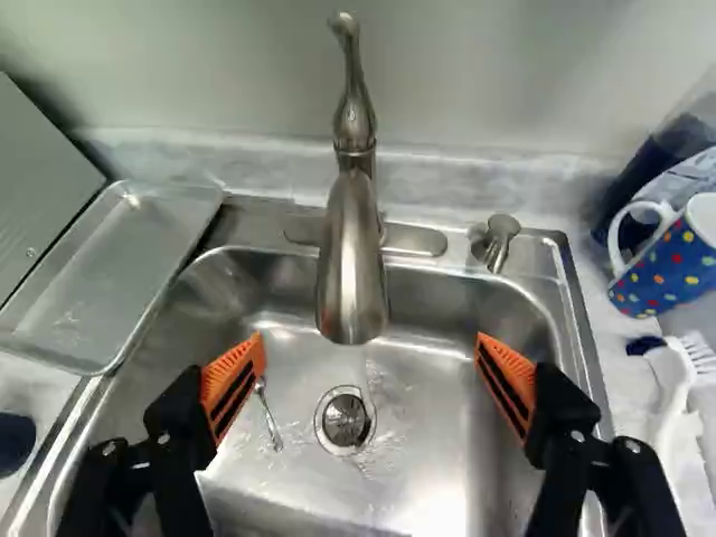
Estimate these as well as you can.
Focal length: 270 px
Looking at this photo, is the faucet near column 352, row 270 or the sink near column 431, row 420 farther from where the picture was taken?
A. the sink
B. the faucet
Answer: A
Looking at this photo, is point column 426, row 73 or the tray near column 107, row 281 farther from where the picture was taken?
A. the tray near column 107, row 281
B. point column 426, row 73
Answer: A
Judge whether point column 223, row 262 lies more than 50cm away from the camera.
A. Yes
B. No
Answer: B
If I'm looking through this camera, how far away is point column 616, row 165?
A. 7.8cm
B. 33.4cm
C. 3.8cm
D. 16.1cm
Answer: B
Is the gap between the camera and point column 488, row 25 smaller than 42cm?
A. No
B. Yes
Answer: B
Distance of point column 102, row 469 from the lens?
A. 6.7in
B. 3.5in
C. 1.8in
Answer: B
